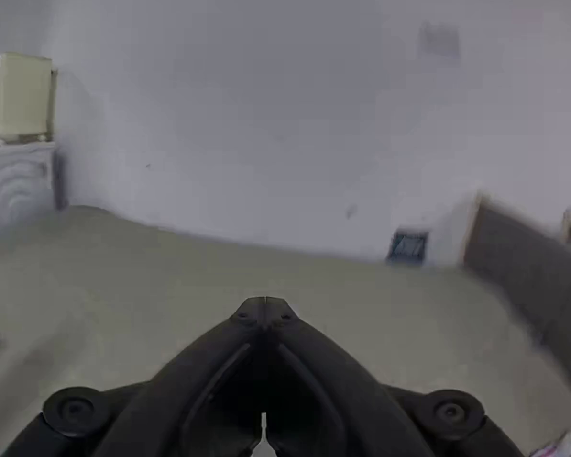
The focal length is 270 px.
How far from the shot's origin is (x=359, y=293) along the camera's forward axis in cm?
85.1

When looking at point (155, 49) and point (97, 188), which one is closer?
point (155, 49)

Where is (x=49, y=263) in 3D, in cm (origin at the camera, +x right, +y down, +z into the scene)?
(-75.0, 15.2, 65.9)

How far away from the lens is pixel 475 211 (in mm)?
1062

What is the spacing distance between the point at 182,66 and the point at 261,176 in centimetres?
62.4

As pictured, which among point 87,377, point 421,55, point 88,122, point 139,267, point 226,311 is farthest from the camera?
point 88,122

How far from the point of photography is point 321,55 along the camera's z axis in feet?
3.11

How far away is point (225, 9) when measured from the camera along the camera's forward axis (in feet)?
2.95

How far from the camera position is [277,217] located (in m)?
1.19

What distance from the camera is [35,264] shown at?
0.62 metres

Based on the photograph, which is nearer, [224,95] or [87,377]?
[87,377]

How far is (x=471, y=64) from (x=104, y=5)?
189.9cm

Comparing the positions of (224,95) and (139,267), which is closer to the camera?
(139,267)

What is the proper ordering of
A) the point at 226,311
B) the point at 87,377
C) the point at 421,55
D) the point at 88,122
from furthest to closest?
the point at 88,122
the point at 421,55
the point at 226,311
the point at 87,377

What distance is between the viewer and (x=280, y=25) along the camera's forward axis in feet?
3.00

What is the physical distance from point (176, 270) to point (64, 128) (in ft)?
3.86

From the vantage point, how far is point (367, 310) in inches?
29.82

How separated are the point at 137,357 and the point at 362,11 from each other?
137.9cm

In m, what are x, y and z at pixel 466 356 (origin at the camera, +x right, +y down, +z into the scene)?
(0.447, 0.335, 0.544)

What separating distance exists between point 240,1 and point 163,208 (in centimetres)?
103.6

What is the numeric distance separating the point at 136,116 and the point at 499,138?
1.74 meters

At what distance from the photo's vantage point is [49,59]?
918mm

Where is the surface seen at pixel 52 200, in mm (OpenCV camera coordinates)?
(-1271, -97, 1123)
